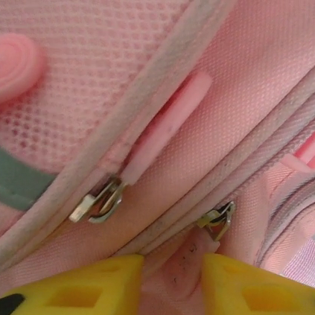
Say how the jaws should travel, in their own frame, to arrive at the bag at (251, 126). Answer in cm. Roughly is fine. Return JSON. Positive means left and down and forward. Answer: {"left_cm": -2, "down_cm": -5, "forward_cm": 0}
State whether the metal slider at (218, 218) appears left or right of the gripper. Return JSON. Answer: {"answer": "right"}
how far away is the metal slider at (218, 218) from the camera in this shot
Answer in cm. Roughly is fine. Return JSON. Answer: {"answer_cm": 9}
